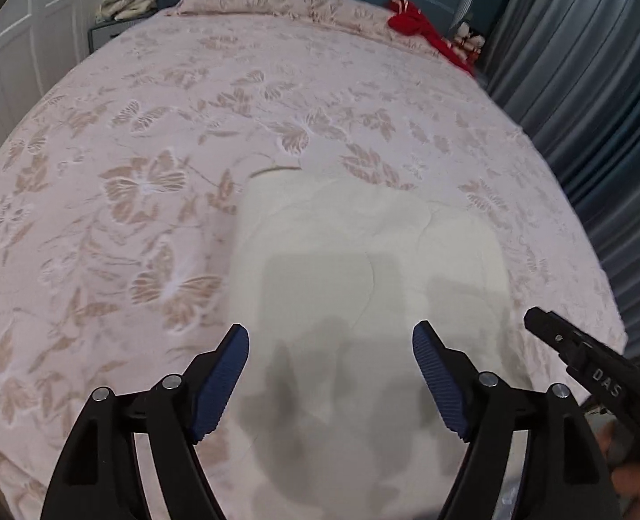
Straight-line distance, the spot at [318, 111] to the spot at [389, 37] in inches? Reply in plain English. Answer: The Euclidean distance from the spot at [318, 111] to the spot at [389, 37] measures 40.0 inches.
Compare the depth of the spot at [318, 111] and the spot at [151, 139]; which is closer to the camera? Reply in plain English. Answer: Comparing how far the spot at [318, 111] and the spot at [151, 139] are from the camera, the nearer is the spot at [151, 139].
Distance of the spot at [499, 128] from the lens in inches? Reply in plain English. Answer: Relative to the camera, the spot at [499, 128] sits at a depth of 30.6 inches.
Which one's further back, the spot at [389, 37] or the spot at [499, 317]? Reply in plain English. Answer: Comparing the spot at [499, 317] and the spot at [389, 37], the more distant object is the spot at [389, 37].
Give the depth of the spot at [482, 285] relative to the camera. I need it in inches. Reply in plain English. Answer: The camera sees the spot at [482, 285] at a depth of 8.1 inches.
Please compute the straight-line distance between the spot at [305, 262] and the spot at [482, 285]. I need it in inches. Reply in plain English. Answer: Between the spot at [305, 262] and the spot at [482, 285], the distance is 6.0 inches.
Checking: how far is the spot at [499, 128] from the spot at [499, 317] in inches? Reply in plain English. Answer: A straight line from the spot at [499, 128] to the spot at [499, 317] would be 37.2 inches long.
